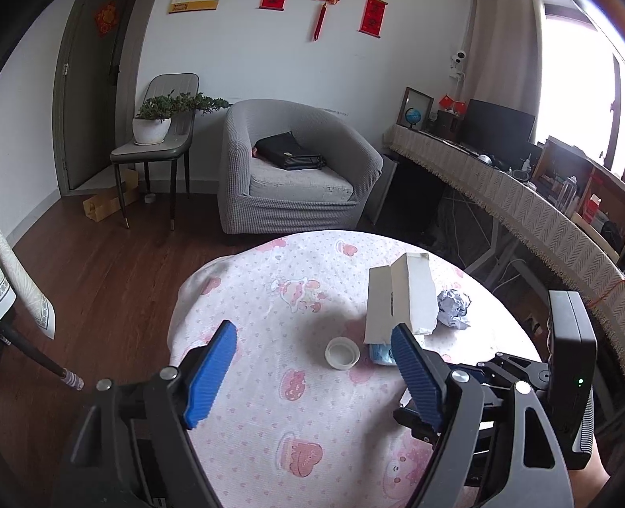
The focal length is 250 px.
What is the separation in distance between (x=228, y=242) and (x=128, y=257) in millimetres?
515

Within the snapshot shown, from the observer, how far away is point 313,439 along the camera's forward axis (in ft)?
0.474

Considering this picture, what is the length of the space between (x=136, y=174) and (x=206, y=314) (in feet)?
5.200

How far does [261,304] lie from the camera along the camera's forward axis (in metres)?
0.243

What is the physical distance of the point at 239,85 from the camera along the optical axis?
1.161 m

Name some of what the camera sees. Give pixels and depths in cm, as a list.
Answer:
- ball (454, 309): 25.2 cm
- cap (342, 354): 21.1 cm
- potted plant (155, 127): 91.8 cm
- grey armchair (294, 175): 103.5 cm
- cloth-covered counter (514, 195): 67.2 cm
- box (402, 299): 19.4 cm

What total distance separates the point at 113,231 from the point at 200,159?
70.7 centimetres

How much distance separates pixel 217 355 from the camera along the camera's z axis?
0.295ft

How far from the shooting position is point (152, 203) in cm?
131.8

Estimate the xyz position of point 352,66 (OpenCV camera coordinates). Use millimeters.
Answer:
(250, -1183, 1193)

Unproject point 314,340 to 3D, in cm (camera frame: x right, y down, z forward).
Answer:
(0.2, 8.1, 22.2)

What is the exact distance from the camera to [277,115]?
123.4cm

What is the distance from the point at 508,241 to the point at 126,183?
7.553 ft

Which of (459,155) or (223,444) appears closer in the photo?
(223,444)

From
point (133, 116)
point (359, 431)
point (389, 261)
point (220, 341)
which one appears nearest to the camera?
point (220, 341)

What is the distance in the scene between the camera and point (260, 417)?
151mm

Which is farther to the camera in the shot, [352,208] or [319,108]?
[319,108]

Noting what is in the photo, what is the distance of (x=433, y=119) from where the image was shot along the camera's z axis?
1.412 meters
